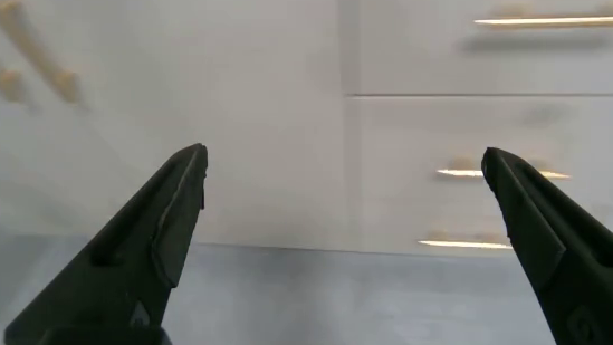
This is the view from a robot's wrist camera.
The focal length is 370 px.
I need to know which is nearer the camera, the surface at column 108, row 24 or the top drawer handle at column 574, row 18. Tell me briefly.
I'd say the top drawer handle at column 574, row 18.
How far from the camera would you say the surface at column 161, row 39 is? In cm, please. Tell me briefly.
About 41.8 centimetres from the camera.
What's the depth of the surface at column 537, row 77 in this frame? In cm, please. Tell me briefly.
About 40.2 centimetres from the camera.
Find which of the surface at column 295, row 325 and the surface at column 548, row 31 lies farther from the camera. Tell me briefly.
The surface at column 295, row 325 is farther.
